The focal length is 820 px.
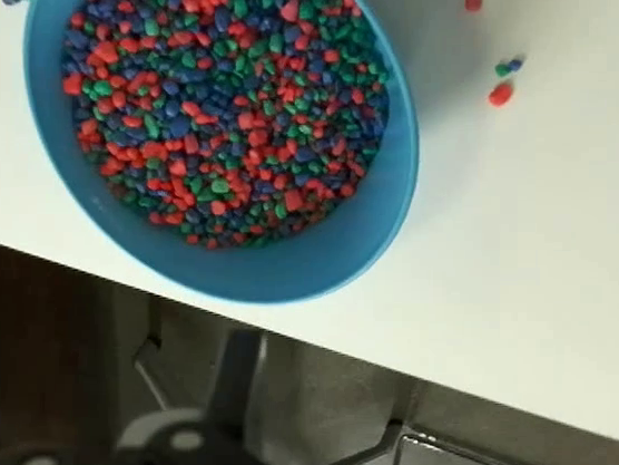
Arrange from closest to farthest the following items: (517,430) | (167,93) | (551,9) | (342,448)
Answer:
(551,9) → (167,93) → (517,430) → (342,448)

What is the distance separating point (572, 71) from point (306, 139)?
4.65 inches

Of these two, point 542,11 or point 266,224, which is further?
point 266,224

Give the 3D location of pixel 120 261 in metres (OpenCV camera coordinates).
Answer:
(-0.112, 0.018, 0.489)

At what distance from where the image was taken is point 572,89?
349mm

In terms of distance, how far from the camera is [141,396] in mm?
1645

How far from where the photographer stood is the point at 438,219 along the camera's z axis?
40.1 centimetres

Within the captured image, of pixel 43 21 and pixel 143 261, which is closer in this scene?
pixel 43 21

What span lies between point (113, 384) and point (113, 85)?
4.505ft

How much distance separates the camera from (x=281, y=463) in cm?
173.8

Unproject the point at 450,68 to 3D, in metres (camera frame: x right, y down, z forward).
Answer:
(0.062, -0.072, 0.362)

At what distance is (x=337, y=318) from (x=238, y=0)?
7.25 inches

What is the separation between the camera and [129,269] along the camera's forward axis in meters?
0.489

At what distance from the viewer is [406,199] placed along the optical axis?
33.0cm

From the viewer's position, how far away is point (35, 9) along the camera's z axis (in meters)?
0.341

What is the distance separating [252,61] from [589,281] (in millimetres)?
189

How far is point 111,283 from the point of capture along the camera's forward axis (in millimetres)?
1521

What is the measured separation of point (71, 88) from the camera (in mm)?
370

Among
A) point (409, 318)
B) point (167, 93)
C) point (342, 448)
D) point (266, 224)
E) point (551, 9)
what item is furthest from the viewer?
point (342, 448)

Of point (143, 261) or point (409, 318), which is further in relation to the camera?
point (409, 318)

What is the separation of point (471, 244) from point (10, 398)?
122.3 centimetres

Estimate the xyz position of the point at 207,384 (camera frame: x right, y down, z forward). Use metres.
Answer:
(-0.206, 0.308, 1.643)

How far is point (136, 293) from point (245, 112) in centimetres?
123.2
